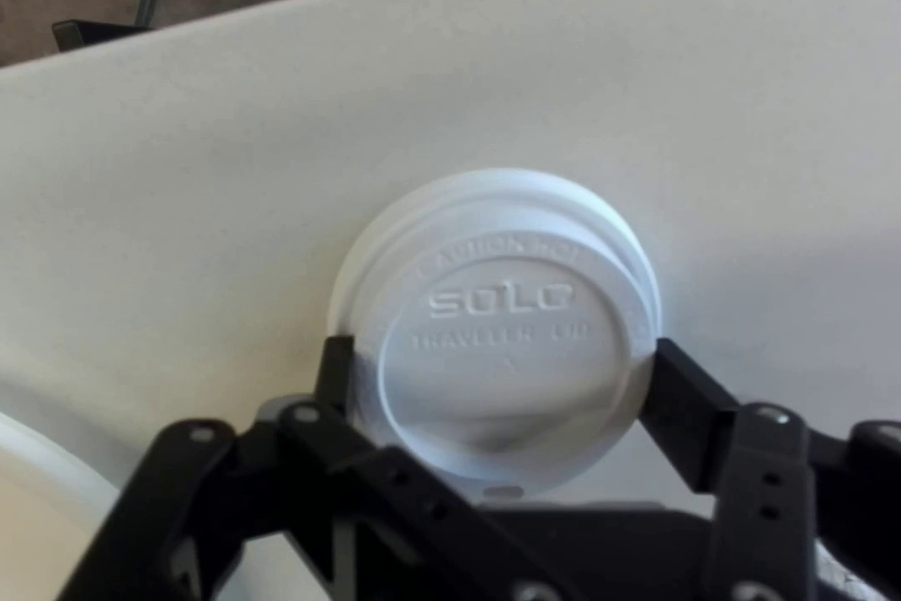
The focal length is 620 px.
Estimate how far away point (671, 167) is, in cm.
15.4
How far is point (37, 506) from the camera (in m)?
0.19
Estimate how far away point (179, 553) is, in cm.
8.5
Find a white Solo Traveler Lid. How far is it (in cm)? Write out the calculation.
Position in the image: (502, 331)
Opposite edges: (356, 242), (640, 408)
Size in pixels = √((640 − 356)² + (408 − 242)²) = 329 px
Actual size ≈ 8.3 cm
Distance = focal length × actual size ÷ size in pixels = 620 × 8.3 ÷ 329 = 15.6 cm
